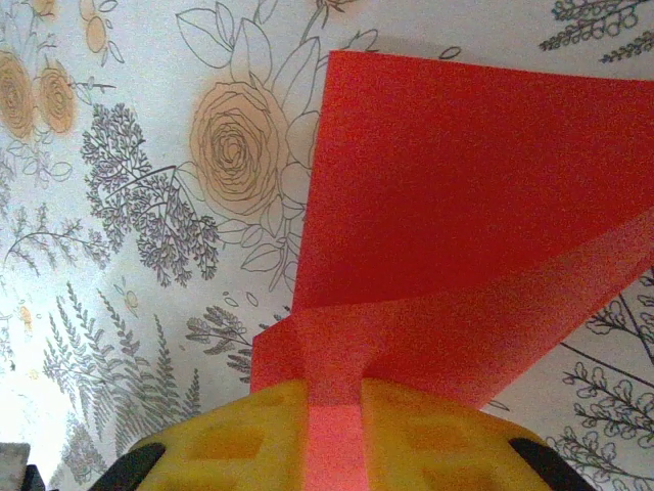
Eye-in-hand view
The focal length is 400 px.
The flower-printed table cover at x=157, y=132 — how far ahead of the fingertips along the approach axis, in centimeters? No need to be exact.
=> ~7 centimeters.
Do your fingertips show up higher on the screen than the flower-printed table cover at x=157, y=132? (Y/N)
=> N.
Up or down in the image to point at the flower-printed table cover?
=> Up.
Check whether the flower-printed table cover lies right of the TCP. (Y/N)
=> N.
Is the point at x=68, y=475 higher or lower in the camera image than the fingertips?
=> Lower.
